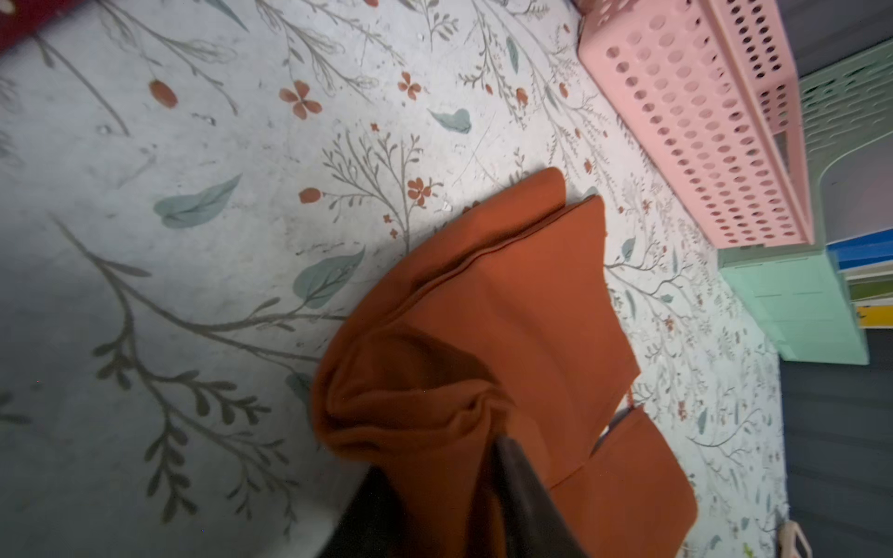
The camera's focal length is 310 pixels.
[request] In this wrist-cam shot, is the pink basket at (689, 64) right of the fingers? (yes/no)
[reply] Yes.
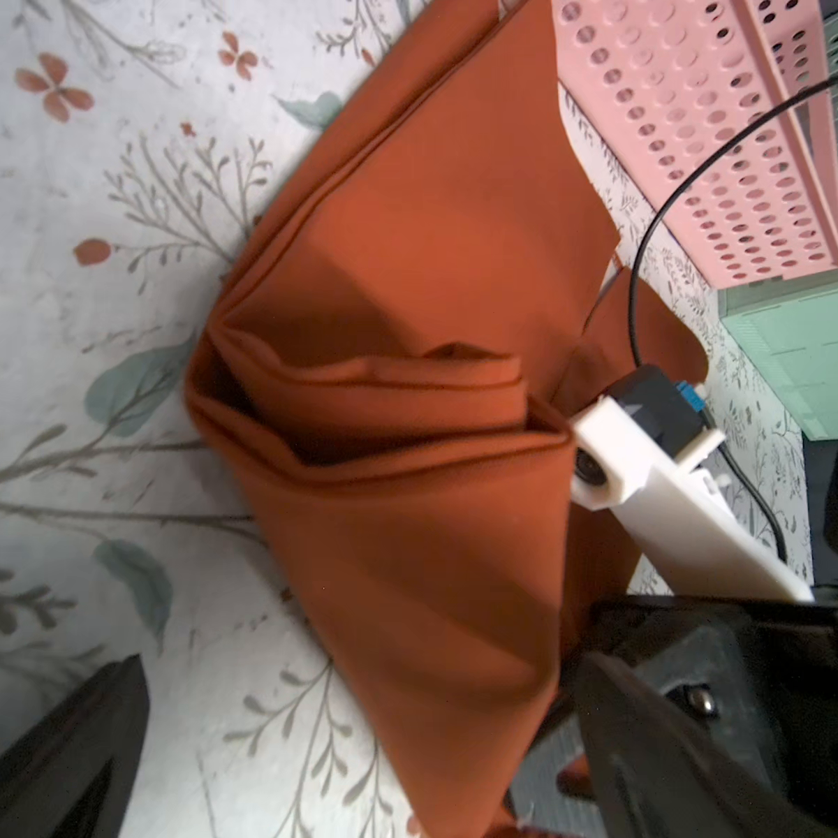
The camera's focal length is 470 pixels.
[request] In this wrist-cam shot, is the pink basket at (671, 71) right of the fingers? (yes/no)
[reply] Yes.
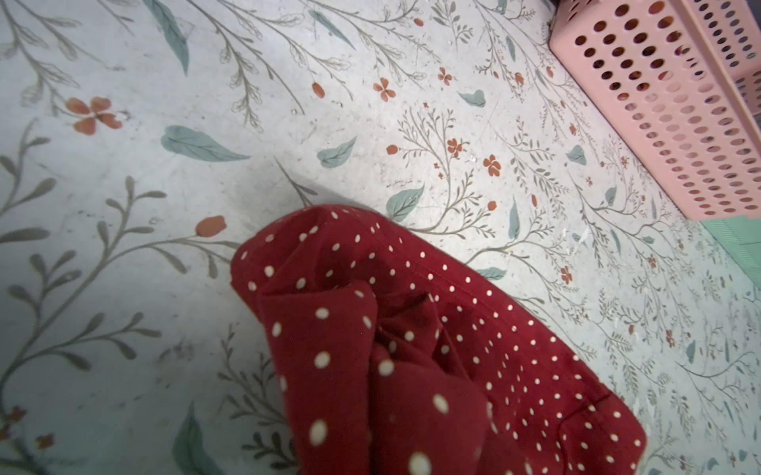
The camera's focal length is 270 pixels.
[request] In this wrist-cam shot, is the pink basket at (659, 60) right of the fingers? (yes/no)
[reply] Yes.
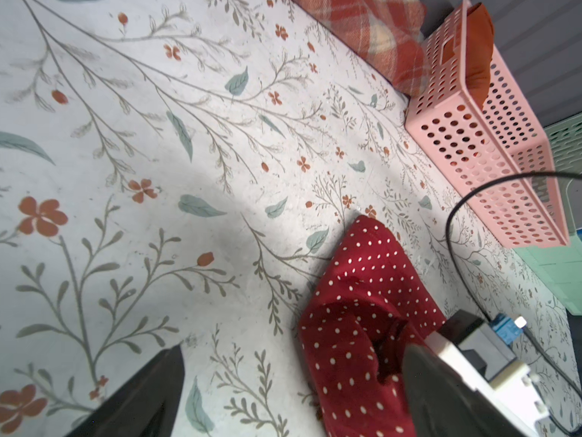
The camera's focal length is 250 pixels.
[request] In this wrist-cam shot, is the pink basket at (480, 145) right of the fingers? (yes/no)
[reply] Yes.
